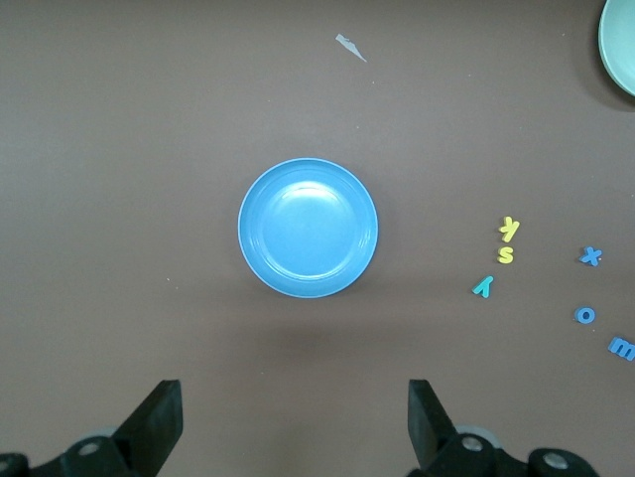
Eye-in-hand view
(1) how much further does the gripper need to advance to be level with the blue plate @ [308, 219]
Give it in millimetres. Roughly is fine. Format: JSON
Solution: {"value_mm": 399}
